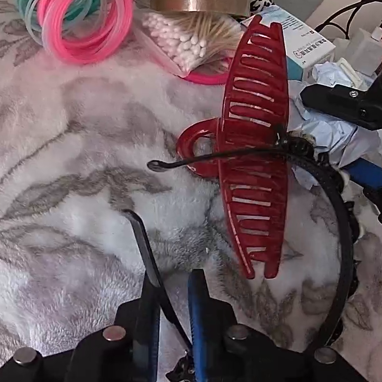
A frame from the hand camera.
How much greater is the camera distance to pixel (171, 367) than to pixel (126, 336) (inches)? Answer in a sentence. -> It's 1.5 inches deeper.
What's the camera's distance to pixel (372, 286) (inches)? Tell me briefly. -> About 7.1 inches from the camera.
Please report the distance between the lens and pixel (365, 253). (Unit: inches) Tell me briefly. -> Approximately 7.5 inches.
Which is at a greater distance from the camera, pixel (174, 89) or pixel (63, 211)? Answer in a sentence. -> Pixel (174, 89) is further away.
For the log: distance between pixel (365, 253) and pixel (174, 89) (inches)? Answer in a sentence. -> I get 7.3 inches.
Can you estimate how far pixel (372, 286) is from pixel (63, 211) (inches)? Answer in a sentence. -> That's roughly 8.5 inches.
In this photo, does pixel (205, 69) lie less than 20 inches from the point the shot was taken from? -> yes
